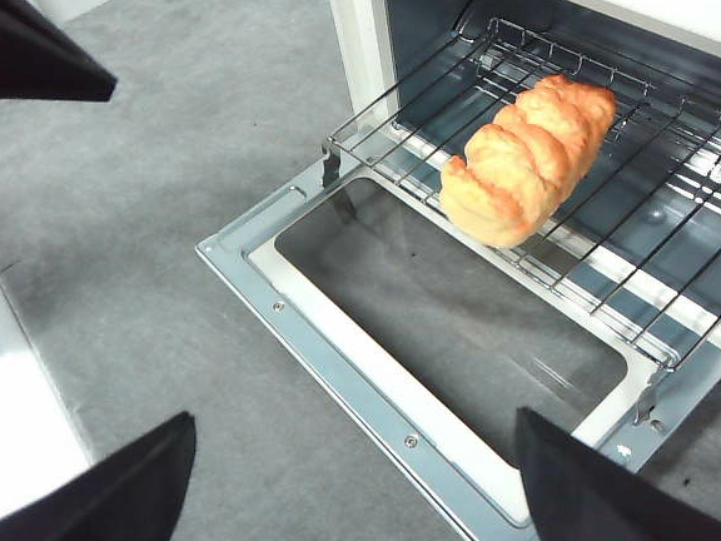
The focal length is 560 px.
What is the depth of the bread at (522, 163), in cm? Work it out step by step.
Physical size ≈ 10.4 cm
Edge pixels: (460, 228), (597, 86)
Apparent size = sqrt((597 - 460)^2 + (228 - 86)^2) = 197 px
Distance = focal length * physical size / apparent size = 560 * 10.4 / 197 = 29.6 cm
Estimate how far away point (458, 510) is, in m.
0.279
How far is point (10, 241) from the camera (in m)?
0.490
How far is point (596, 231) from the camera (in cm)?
36.1
